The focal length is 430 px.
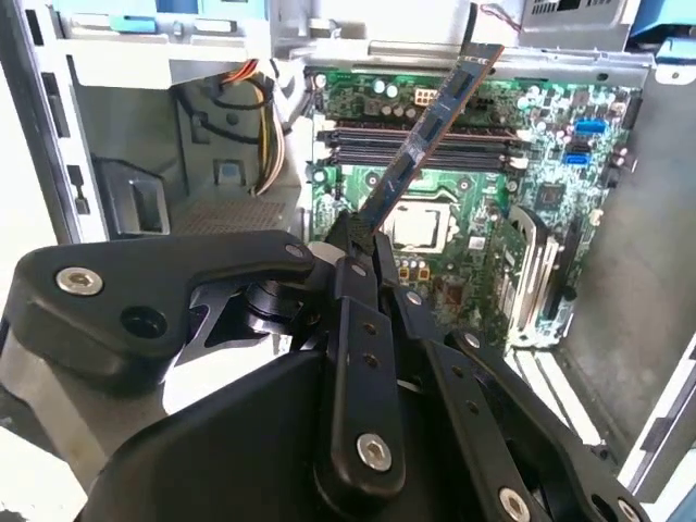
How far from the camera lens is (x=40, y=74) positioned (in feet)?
0.586

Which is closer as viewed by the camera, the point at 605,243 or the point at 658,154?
the point at 658,154

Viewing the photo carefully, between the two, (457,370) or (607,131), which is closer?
(457,370)

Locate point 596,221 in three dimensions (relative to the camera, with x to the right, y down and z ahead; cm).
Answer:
(21.0, -3.3, 35.9)

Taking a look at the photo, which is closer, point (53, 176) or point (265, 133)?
point (53, 176)

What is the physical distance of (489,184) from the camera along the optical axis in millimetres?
350

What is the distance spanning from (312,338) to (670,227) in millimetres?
294

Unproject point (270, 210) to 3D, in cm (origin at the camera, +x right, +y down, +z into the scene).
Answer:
(-5.6, -3.7, 31.7)

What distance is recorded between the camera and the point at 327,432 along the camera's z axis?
0.064 meters

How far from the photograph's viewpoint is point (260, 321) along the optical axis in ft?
0.352

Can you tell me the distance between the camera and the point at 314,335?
0.103 m

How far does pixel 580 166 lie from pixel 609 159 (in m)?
0.022

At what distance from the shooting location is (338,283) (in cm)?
11.6

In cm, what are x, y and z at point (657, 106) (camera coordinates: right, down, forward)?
(21.9, -10.9, 30.0)

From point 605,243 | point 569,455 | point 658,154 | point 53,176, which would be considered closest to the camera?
point 569,455

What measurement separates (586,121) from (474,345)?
28.5cm

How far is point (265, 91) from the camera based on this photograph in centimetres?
32.3

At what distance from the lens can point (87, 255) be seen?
0.074 m

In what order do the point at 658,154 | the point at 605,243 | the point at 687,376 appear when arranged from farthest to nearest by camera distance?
the point at 605,243 > the point at 658,154 > the point at 687,376

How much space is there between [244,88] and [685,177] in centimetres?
31.4

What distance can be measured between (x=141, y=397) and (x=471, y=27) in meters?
0.312

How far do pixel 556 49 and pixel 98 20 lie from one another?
0.244m

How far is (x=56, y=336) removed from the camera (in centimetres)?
6.2
